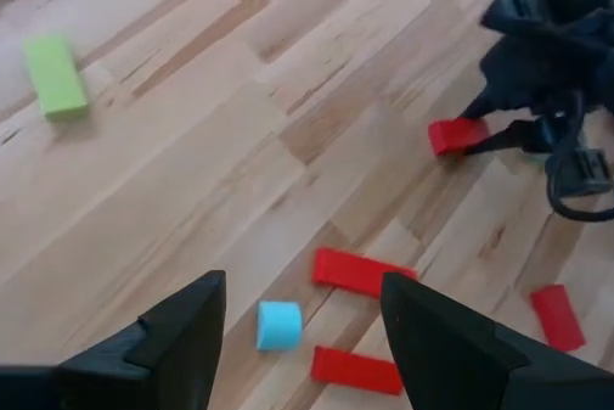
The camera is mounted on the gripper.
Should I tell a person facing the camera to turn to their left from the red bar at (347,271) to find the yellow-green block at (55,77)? no
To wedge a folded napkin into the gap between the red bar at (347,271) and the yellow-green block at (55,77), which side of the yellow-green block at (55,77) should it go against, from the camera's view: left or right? right
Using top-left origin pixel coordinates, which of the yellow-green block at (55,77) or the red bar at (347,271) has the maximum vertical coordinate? the red bar
